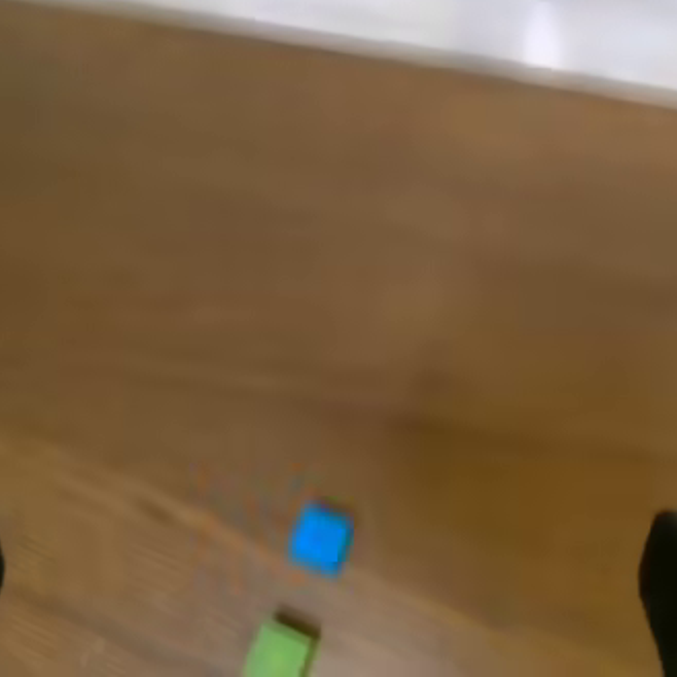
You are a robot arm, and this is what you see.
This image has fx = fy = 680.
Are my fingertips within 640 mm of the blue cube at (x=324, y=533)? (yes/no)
yes
